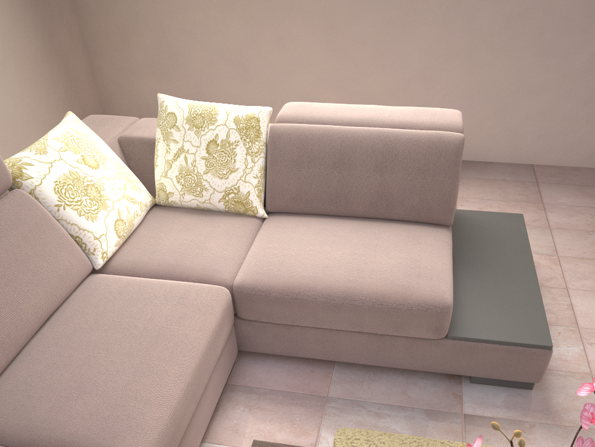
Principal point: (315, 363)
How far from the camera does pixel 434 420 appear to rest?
1.90m

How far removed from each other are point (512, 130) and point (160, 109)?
7.54 ft

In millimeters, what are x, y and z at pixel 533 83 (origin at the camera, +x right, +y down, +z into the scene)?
(1320, -1700, 3192)

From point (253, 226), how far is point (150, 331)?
2.42 feet

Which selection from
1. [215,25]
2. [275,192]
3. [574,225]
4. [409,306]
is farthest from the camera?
[215,25]

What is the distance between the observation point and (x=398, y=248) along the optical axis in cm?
200

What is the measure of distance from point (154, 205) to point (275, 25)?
1722 mm

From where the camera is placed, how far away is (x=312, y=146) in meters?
2.12

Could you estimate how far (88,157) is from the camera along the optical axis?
1953mm

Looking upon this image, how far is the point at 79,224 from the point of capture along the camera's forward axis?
1.86 m

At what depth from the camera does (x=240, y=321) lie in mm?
1997

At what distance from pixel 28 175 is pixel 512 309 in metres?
1.78

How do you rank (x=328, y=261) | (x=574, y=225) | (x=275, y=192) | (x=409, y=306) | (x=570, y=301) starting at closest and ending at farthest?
(x=409, y=306), (x=328, y=261), (x=275, y=192), (x=570, y=301), (x=574, y=225)

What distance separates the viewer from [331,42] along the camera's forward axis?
3.24 m

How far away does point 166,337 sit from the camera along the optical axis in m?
1.64

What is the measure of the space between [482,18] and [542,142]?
844 millimetres

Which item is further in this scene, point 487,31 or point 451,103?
point 451,103

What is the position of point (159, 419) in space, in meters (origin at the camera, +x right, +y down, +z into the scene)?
(-0.42, 0.15, 1.43)

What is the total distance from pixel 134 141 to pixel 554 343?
2.02 metres

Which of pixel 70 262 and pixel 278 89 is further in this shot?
pixel 278 89

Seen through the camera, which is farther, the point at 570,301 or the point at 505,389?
the point at 570,301

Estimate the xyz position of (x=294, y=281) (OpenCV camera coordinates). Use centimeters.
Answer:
(-7, -30, 187)

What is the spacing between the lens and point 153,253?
2002 millimetres
